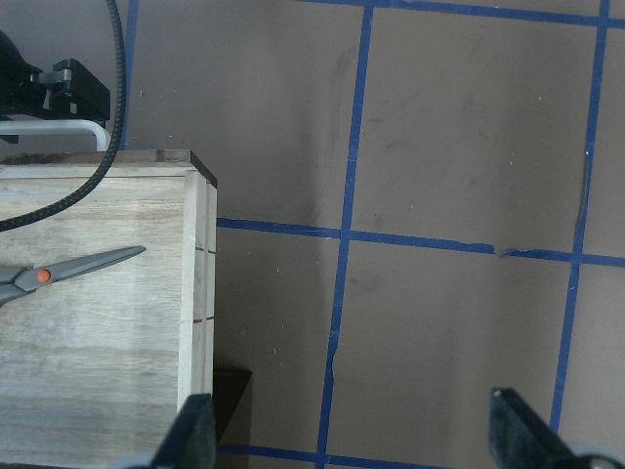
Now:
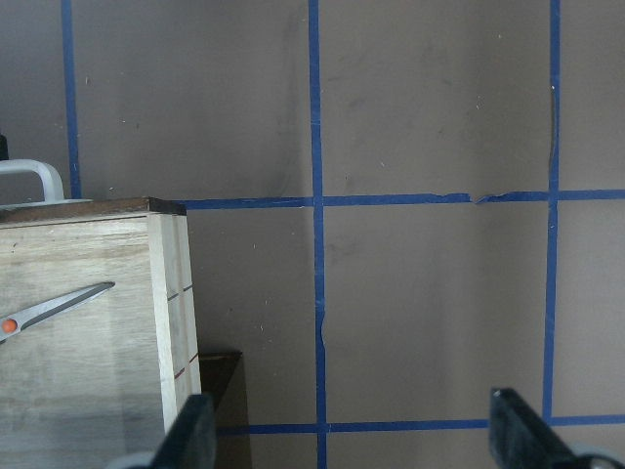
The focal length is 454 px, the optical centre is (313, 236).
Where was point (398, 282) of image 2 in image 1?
[414, 324]
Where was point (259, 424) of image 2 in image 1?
[260, 446]
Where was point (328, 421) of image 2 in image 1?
[328, 452]
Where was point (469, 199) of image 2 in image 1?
[493, 251]
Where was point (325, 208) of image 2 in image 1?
[351, 242]
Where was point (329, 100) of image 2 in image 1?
[368, 139]
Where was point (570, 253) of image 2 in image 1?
[588, 316]
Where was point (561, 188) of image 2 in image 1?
[584, 251]
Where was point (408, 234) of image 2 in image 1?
[429, 277]
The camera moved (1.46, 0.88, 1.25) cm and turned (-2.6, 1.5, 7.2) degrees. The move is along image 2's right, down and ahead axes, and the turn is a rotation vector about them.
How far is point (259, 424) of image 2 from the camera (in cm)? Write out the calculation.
Match in image 1: (260, 446)
Lens distortion: small
Corrected for the turn = (260, 446) rotated by (2.6, -1.5, -7.2) degrees = (274, 428)
Parallax in x = 274 - 259 = 15 px
Pixels from centre = 274 - 313 = -39 px
Depth = (focal length * move right - pixels from centre * move ahead) / parallax = (454 * 1.46 - (-39) * 1.25) / 15 = (662.84 - (-48.75)) / 15 = 711.59 / 15 = 47.4 cm
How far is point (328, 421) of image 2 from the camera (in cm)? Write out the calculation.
Match in image 1: (328, 452)
Lens distortion: small
Corrected for the turn = (328, 452) rotated by (2.6, -1.5, -7.2) degrees = (341, 424)
Parallax in x = 341 - 328 = 13 px
Pixels from centre = 341 - 313 = 28 px
Depth = (focal length * move right - pixels from centre * move ahead) / parallax = (454 * 1.46 - 28 * 1.25) / 13 = (662.84 - 35) / 13 = 627.84 / 13 = 48.3 cm
